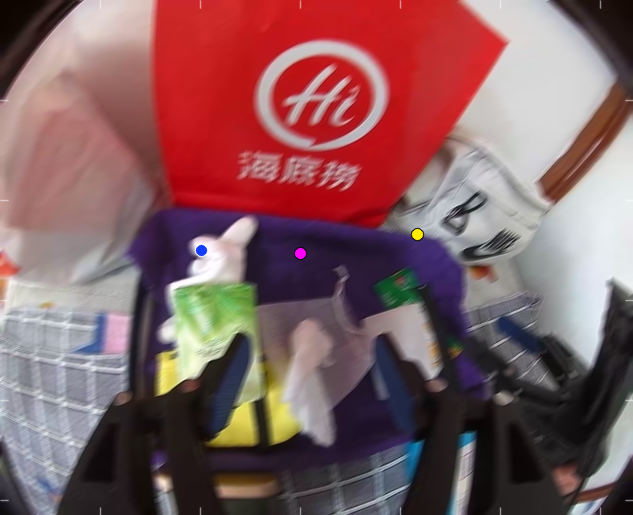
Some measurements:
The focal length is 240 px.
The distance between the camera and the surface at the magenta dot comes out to 9.6 inches.
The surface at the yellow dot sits 11.3 inches from the camera.
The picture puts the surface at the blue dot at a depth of 7.1 inches.
